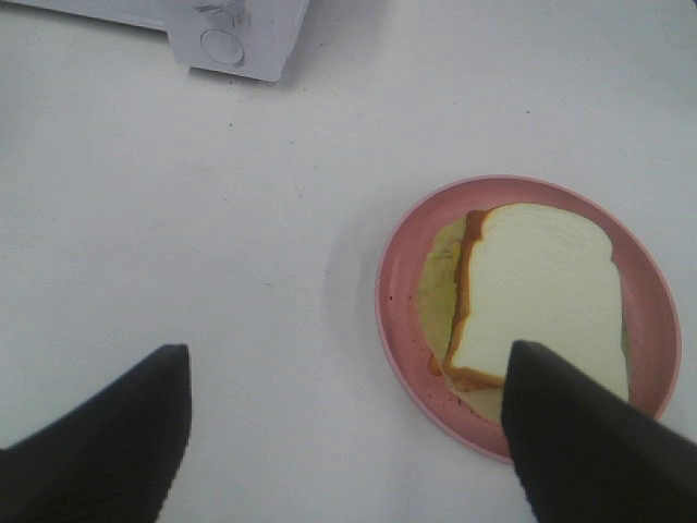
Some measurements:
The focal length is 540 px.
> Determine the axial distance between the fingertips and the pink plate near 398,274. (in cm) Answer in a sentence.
For the fingertips to be even with the pink plate near 398,274, the arm must advance 26 cm.
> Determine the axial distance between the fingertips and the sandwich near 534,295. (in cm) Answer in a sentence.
For the fingertips to be even with the sandwich near 534,295, the arm must advance 21 cm.
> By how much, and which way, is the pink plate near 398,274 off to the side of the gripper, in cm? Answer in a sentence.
Taken left-right from the claw, the pink plate near 398,274 is located 4 cm to the right.
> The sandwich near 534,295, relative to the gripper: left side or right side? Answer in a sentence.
The sandwich near 534,295 lies to the gripper's right.
